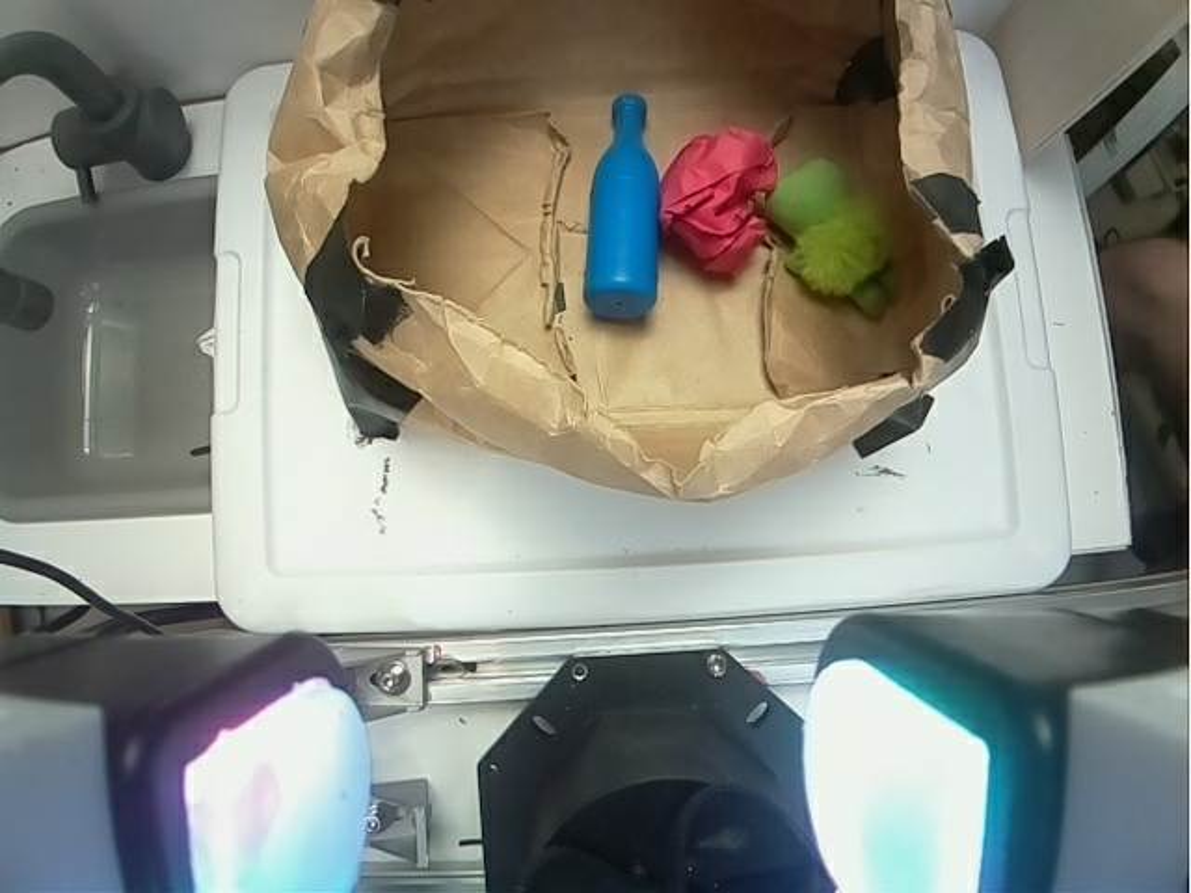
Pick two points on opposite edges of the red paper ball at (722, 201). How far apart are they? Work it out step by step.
Real size ≈ 4.5 cm
Endpoints: (661, 189), (757, 208)
Size in pixels = √((757 - 661)² + (208 - 189)²) = 98 px
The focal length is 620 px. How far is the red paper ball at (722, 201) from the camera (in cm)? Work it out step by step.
Depth = focal length · real size / size in pixels = 620 · 4.5 / 98 = 28.5 cm
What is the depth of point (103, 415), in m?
0.34
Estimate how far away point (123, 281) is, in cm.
34.3
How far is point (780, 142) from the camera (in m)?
0.30
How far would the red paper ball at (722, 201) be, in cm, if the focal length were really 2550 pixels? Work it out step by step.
Depth = focal length · real size / size in pixels = 2550 · 4.5 / 98 = 117.1 cm
